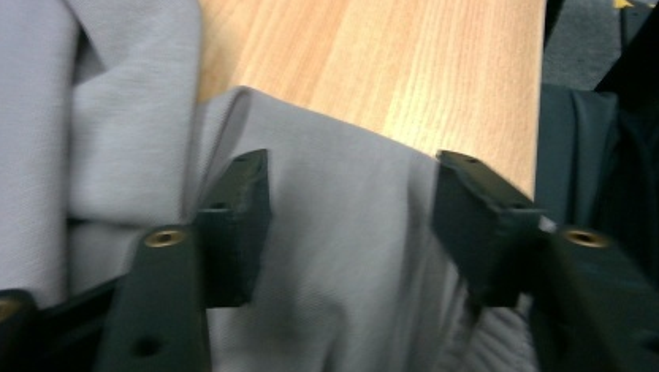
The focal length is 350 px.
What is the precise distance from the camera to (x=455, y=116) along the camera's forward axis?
131 mm

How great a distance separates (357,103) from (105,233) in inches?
3.67

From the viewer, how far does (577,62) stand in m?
0.93

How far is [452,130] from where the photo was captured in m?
0.13

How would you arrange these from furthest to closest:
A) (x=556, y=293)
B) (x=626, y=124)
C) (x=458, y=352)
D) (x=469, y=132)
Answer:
1. (x=626, y=124)
2. (x=469, y=132)
3. (x=458, y=352)
4. (x=556, y=293)

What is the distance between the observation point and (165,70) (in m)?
0.12

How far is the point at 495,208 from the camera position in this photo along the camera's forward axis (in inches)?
2.84

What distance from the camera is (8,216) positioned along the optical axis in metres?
0.09

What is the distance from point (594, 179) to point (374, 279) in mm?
200

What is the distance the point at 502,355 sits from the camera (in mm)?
84

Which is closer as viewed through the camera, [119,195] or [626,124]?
[119,195]

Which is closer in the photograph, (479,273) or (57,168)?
(479,273)

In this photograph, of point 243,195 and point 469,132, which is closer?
point 243,195

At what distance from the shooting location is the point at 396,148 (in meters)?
0.11

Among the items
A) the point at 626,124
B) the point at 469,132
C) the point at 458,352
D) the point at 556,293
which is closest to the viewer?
the point at 556,293

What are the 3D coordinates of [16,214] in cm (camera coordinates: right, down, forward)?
(-8.6, 0.8, 9.4)

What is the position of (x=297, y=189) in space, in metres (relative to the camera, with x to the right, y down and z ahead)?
(-0.010, 0.001, 0.105)

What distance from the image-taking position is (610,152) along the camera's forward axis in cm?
21.9

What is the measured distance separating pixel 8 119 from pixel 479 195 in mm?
135

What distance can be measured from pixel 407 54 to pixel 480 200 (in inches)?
3.33

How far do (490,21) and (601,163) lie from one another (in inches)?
5.43

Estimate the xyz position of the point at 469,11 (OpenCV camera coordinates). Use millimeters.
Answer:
(61, -76, 150)
